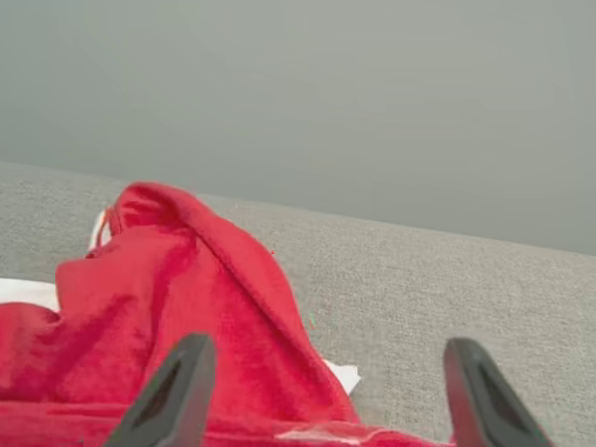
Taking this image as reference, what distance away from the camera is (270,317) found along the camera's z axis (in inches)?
8.80

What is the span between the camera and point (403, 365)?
0.825ft

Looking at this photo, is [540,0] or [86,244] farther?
[540,0]

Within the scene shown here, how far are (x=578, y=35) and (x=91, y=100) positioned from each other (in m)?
0.461

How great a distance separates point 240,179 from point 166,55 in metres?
0.138

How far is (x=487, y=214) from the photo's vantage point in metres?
0.608

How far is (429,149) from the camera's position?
58.3cm

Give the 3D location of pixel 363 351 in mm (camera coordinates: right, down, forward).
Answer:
(30, 58, 256)

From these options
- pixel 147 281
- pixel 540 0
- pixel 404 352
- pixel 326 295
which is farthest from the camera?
pixel 540 0

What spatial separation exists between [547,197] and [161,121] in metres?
0.399

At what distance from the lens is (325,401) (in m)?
0.209

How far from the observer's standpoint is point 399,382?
241mm

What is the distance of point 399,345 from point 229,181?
39.4 centimetres

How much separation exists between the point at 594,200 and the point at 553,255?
0.780 ft

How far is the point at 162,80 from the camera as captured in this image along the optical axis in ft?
1.912

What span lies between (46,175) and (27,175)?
0.037 feet

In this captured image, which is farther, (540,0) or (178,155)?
(178,155)

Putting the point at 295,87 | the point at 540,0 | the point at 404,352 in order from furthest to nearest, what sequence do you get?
the point at 295,87, the point at 540,0, the point at 404,352

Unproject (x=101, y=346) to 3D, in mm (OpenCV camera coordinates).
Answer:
(-68, 43, 198)

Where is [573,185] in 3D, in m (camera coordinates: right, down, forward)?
(0.276, -0.037, 0.583)

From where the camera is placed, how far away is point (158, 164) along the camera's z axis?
2.051 feet

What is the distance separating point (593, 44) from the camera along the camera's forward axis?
51.8 centimetres

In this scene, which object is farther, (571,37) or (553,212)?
(553,212)
